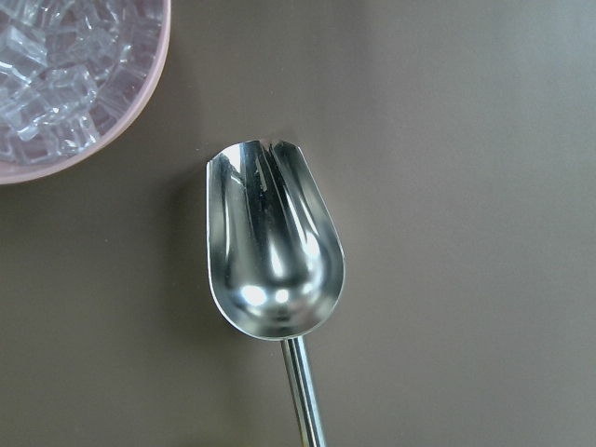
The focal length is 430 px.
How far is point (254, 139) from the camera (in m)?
0.334
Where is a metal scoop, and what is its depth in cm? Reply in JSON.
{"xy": [274, 249], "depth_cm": 32.3}
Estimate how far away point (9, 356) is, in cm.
33.6
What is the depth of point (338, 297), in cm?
31.1
